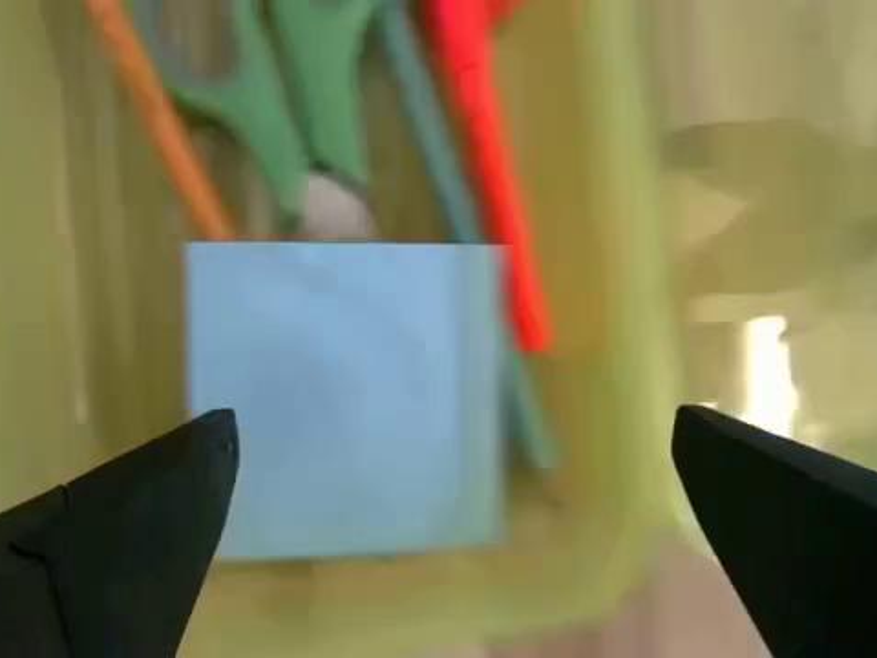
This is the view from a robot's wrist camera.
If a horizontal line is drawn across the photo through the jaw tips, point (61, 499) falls below it.
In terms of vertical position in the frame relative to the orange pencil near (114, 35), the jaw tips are further down.
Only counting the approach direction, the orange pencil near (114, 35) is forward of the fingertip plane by 63 mm.
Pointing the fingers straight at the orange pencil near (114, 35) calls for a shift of 81 mm left and 73 mm up.
